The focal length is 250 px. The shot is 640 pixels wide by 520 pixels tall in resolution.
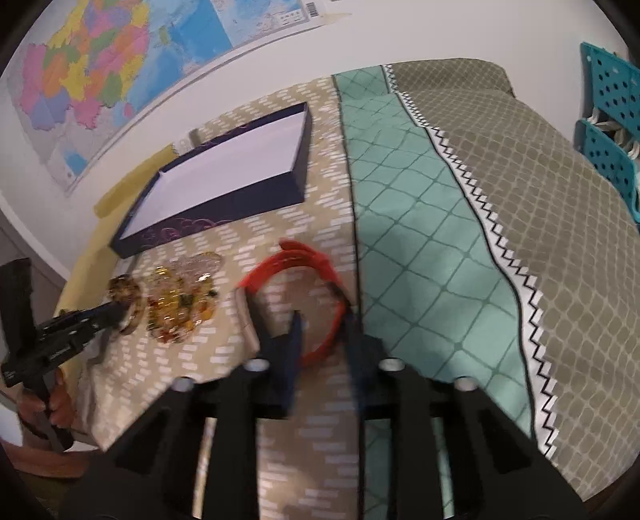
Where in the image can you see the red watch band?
(323,273)

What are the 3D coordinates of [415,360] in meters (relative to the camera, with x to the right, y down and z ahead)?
(0.043, 0.047, 0.100)

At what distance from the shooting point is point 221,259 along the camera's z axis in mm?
194

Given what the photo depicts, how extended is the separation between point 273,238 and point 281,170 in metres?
0.097

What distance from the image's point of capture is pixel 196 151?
0.344 meters

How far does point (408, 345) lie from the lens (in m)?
0.107

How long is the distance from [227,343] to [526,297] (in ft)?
0.577

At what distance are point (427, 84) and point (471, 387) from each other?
43.3 centimetres

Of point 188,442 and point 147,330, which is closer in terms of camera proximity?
point 188,442

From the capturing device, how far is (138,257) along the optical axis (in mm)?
258

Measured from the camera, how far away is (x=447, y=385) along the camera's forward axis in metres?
0.067

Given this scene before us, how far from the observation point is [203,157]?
1.135 ft

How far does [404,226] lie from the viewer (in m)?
0.154

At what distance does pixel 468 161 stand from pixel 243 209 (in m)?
0.200

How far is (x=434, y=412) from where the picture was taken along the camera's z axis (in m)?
0.062

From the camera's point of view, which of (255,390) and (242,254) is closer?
(255,390)

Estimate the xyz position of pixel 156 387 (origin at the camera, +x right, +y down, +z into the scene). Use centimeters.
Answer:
(-12.7, 10.0, 13.7)

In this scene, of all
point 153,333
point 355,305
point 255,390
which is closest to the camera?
point 255,390
